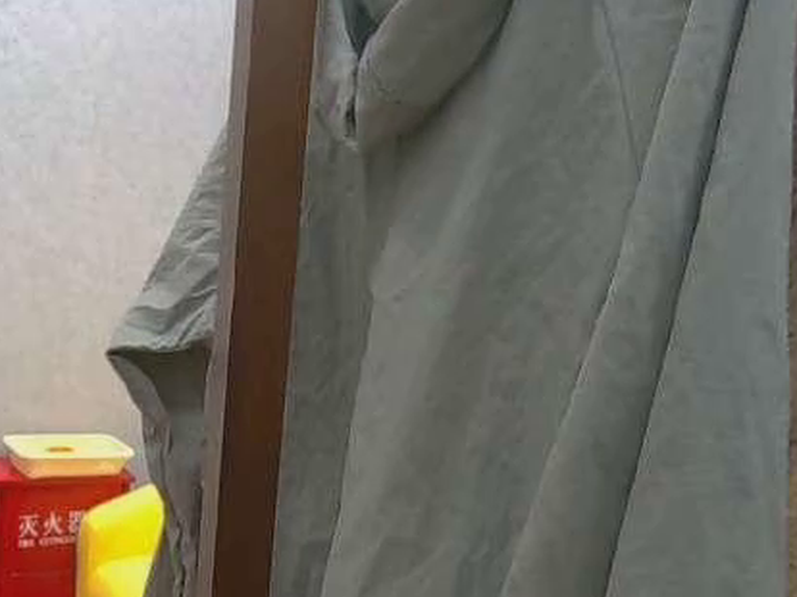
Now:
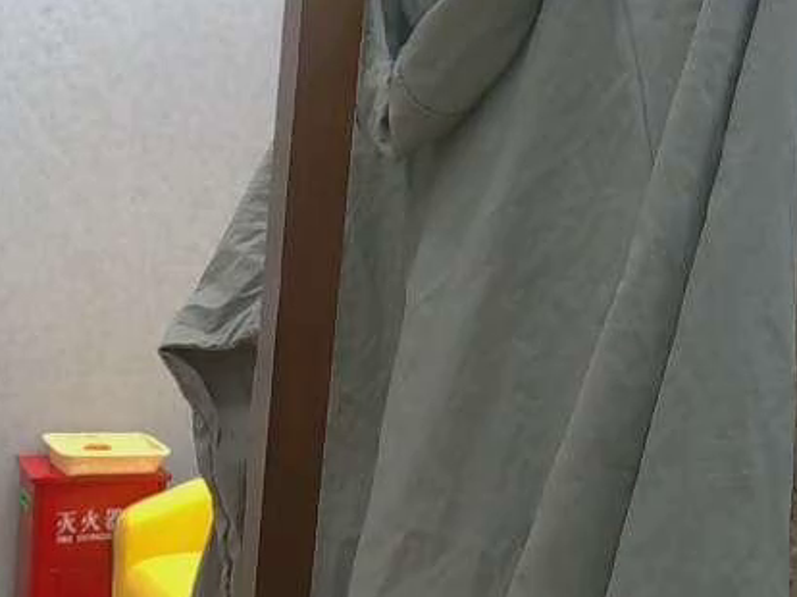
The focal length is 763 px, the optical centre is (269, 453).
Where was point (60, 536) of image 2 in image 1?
[22, 540]
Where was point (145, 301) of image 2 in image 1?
[107, 301]
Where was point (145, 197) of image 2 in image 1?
[106, 195]
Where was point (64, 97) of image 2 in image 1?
[22, 93]
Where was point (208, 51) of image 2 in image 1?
[170, 48]
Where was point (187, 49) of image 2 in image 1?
[148, 45]
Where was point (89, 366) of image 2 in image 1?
[50, 367]
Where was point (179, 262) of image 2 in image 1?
[142, 262]
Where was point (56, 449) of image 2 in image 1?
[17, 451]
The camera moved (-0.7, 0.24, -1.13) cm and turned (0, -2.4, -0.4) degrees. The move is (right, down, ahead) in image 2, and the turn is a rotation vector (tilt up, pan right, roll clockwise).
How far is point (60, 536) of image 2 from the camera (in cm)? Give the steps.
Same point in image 1: (22, 540)
Lens distortion: small
Without the rotation = (22, 540) rotated by (0, 2.4, 0.4) degrees = (56, 537)
Shift in x = 56 - 60 = -4 px, too small to triangulate
Estimated depth ~ 187.1 cm
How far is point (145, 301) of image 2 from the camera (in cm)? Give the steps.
Same point in image 1: (107, 301)
Lens distortion: small
Without the rotation = (107, 301) rotated by (0, 2.4, 0.4) degrees = (141, 301)
Shift in x = 141 - 145 = -4 px, too small to triangulate
Estimated depth ~ 204.4 cm
